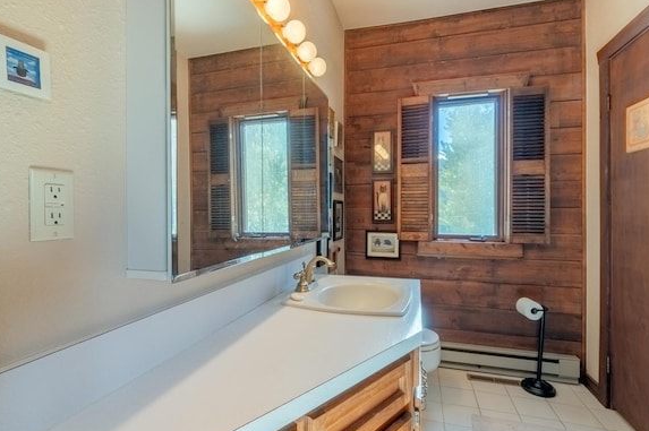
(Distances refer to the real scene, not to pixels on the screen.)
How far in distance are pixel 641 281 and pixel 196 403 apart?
6.82 feet

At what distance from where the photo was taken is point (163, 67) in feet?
2.17

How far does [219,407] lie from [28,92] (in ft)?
1.99

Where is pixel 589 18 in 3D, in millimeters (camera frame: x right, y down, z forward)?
(1706, -1270, 2129)

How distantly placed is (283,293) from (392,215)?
52.7 inches

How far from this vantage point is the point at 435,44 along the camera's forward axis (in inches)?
95.3

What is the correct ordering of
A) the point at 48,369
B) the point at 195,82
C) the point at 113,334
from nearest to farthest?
the point at 48,369, the point at 113,334, the point at 195,82

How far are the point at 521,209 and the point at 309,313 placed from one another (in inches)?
70.4

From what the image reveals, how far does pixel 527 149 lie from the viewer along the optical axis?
7.24ft

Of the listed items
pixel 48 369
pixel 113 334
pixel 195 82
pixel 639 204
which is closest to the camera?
pixel 48 369

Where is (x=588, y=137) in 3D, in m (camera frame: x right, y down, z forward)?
(1.69, -0.50, 2.13)

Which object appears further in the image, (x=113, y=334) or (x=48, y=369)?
(x=113, y=334)

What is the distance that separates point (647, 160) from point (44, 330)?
2310 millimetres

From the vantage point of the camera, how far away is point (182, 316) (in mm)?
810

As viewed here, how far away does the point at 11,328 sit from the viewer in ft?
1.60

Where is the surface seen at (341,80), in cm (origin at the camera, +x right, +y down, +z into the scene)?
(13, -104, 252)

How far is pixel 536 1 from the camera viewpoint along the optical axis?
224 cm

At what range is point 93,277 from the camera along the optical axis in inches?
24.0

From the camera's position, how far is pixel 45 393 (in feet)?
1.71

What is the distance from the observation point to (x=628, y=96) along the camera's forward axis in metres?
1.74

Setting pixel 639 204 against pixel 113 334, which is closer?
pixel 113 334

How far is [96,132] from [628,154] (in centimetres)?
232

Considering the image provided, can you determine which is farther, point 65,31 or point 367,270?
point 367,270
